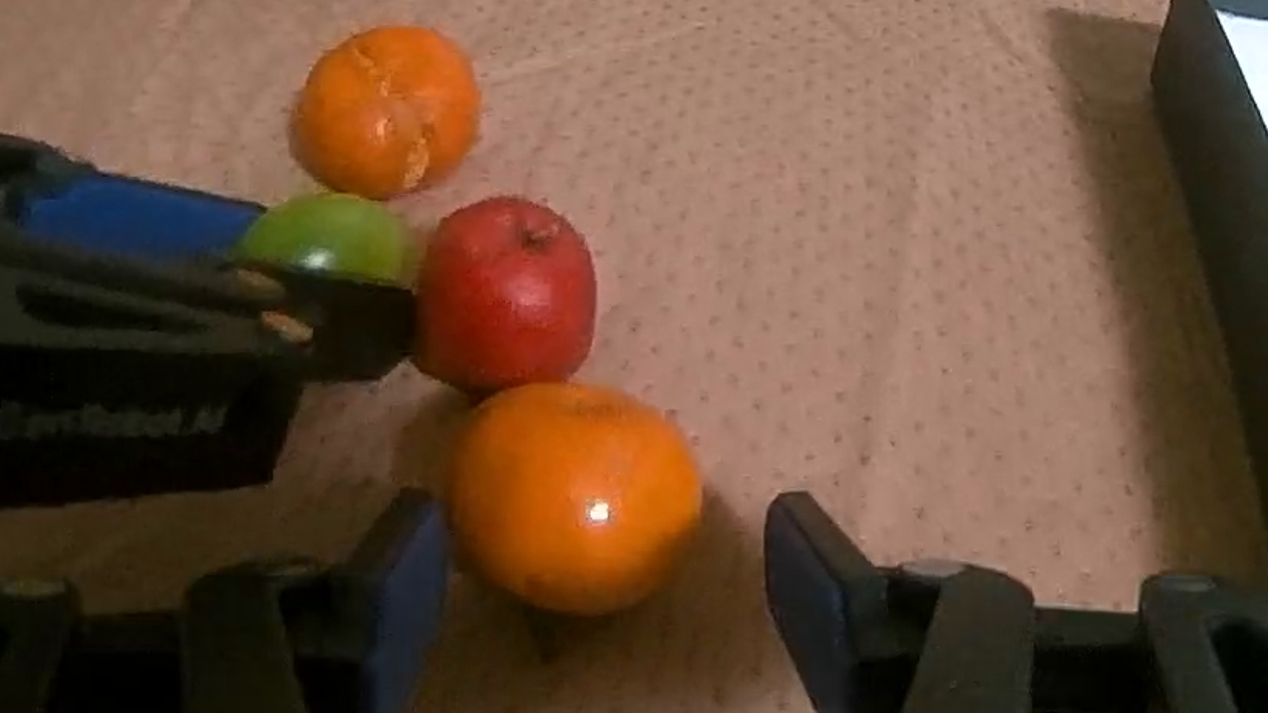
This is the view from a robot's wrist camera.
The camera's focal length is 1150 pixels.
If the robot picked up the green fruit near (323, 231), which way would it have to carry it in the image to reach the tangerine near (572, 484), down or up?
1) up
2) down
2
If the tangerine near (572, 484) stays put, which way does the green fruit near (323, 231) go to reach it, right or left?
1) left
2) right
2
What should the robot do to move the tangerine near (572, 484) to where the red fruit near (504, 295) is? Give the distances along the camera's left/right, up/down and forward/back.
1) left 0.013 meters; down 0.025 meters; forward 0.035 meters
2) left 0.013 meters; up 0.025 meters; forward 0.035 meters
2
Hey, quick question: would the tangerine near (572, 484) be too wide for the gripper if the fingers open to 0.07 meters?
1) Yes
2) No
2
